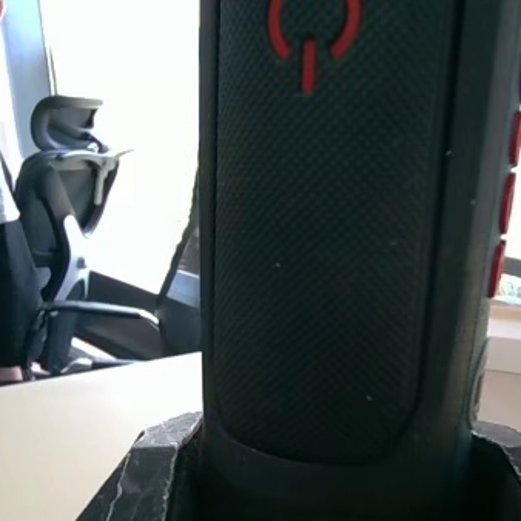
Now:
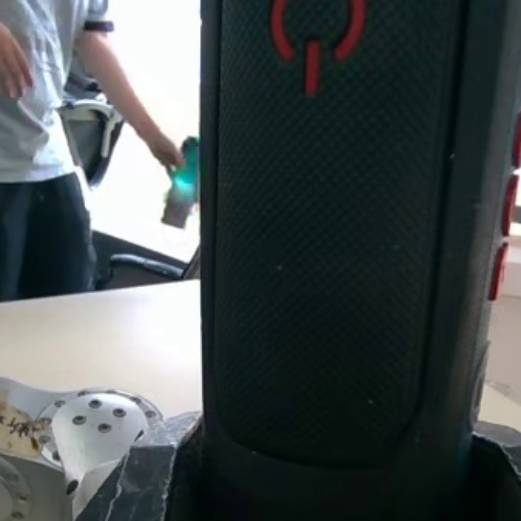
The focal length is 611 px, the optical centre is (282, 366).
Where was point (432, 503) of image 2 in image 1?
on the gripper
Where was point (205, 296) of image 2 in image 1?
on the gripper
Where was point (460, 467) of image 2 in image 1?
on the gripper
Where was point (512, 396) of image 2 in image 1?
hidden
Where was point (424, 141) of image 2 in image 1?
on the gripper
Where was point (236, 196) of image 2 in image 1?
on the gripper
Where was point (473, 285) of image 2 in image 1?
on the gripper
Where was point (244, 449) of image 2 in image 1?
on the gripper
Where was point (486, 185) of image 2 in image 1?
on the gripper
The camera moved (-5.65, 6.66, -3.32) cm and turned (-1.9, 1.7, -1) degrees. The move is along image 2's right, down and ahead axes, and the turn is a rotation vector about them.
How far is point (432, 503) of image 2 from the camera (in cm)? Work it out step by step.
In image 1: it moves with the camera, so can't triangulate
Depth by eye ≈ 7.1 cm
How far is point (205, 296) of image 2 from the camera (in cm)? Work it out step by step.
In image 1: it moves with the camera, so can't triangulate
Depth by eye ≈ 6.9 cm
